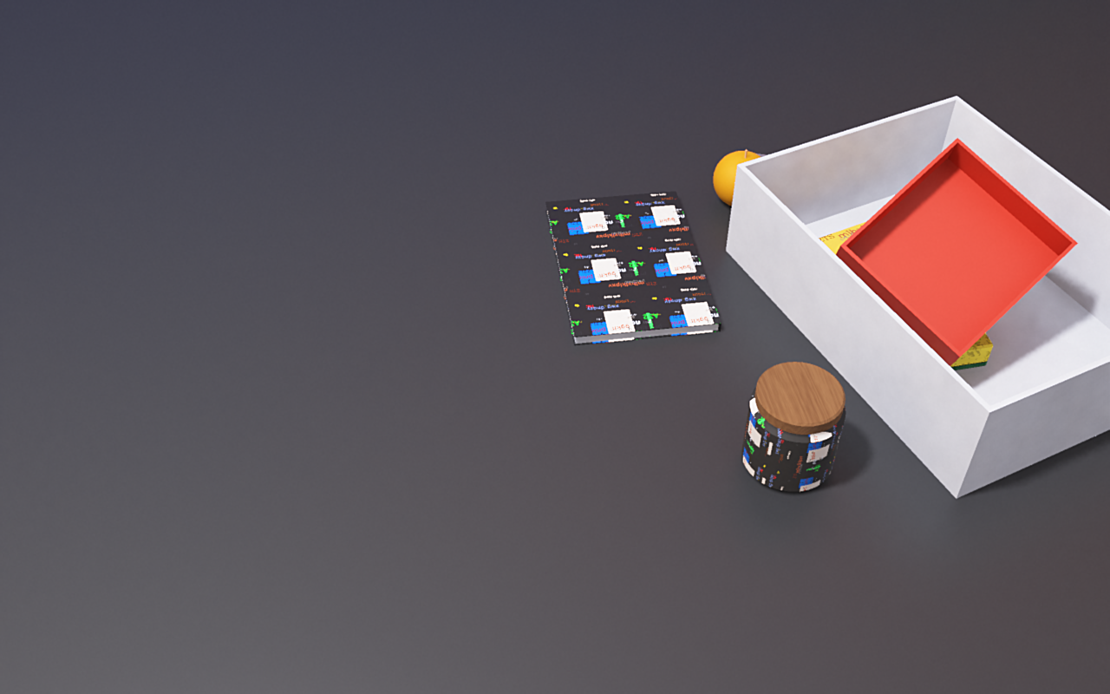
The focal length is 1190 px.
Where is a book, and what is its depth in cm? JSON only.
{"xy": [630, 269], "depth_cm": 132.5}
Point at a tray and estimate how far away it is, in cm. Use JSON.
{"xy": [955, 251], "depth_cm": 123.0}
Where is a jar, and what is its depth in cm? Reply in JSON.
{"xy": [793, 426], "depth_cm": 105.6}
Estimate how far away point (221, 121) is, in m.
1.549
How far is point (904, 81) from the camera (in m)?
1.622
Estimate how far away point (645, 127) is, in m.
1.542
